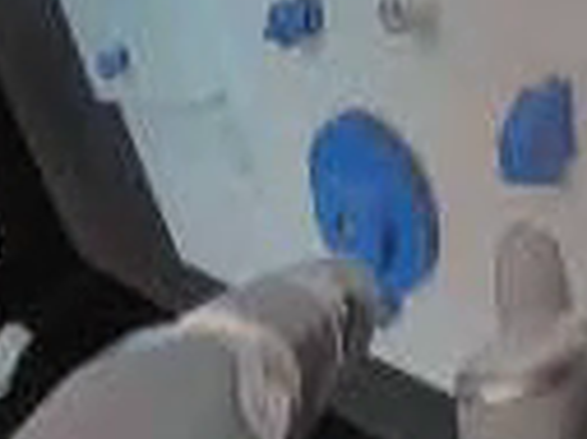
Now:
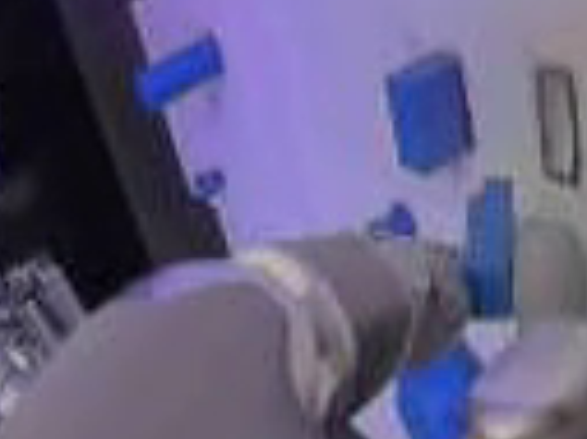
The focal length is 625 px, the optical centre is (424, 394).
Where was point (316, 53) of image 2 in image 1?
out of view
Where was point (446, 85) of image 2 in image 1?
out of view
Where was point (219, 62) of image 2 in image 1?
out of view
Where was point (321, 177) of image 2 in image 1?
out of view
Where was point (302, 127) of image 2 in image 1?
out of view
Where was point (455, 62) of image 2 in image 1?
out of view
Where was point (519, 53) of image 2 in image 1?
out of view
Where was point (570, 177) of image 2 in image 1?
out of view
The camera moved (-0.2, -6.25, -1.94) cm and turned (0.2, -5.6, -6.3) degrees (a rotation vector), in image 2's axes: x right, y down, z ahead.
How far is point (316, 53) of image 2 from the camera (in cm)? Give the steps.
In image 1: out of view, so can't triangulate
Depth ≈ 20.9 cm
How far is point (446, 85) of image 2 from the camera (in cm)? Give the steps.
In image 1: out of view, so can't triangulate
Depth ≈ 15.3 cm
